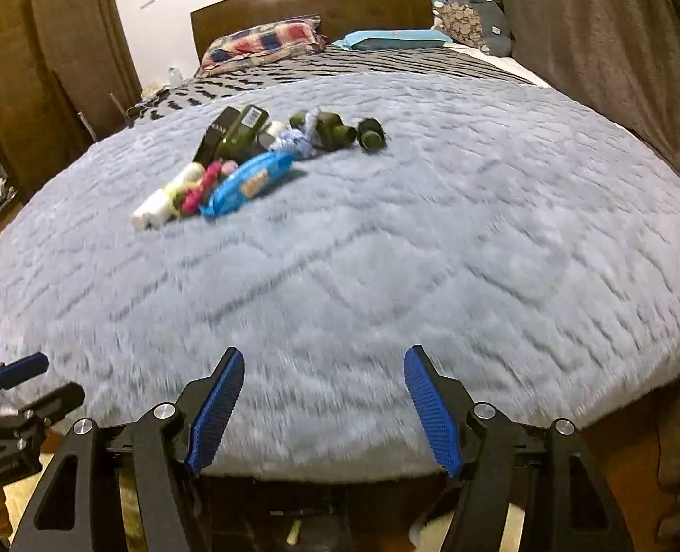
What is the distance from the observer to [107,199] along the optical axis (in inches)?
12.86

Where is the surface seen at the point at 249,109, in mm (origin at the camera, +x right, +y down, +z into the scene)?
(-101, -192, 294)

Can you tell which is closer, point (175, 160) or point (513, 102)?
point (175, 160)

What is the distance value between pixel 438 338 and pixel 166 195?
0.271m

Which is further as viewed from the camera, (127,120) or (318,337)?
(127,120)

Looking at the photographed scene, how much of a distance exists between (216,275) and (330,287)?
3.10 inches

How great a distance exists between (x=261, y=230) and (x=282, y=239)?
0.071 ft

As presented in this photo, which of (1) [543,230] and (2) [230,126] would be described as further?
(2) [230,126]

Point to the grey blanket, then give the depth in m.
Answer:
[371, 260], 0.182 m

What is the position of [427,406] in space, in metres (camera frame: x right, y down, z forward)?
(0.030, 0.043, 0.091)

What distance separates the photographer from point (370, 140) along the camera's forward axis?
271 mm

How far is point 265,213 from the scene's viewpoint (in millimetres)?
228

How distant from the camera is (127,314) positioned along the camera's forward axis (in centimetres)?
18.1

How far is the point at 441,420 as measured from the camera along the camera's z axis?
0.252 ft

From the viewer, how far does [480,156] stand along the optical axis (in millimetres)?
264

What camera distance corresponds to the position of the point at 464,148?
0.277 metres

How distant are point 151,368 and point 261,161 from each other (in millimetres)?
192

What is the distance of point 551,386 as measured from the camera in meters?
0.142
